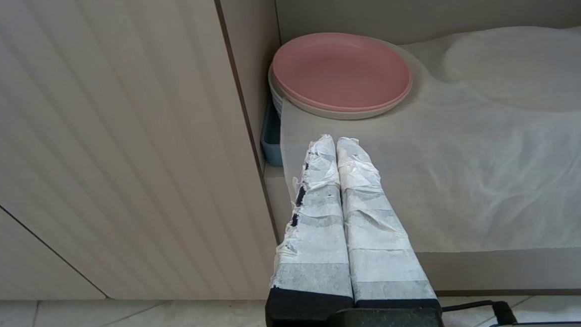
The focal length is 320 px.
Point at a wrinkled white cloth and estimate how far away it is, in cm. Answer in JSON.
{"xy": [504, 175], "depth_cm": 41.8}
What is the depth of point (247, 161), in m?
0.388
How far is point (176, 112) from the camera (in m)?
0.340
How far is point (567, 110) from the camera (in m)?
0.400
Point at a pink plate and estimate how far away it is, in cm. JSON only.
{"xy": [341, 73], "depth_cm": 47.7}
